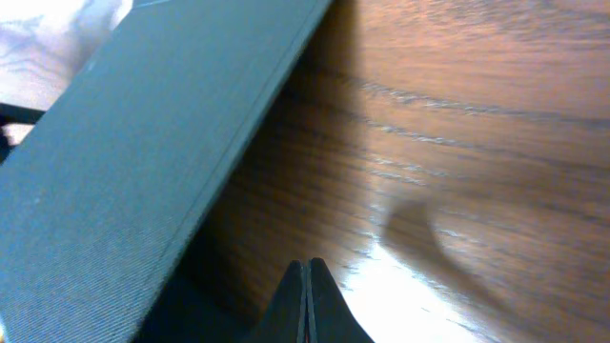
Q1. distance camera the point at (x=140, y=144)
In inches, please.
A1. 4.9

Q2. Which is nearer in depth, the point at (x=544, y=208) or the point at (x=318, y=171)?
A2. point at (x=544, y=208)

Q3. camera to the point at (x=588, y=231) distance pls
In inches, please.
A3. 3.0

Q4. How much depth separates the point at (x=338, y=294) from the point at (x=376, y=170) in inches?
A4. 1.7

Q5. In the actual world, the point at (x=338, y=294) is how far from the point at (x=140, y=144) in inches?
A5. 3.9

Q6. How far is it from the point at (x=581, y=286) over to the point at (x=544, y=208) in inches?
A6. 0.8

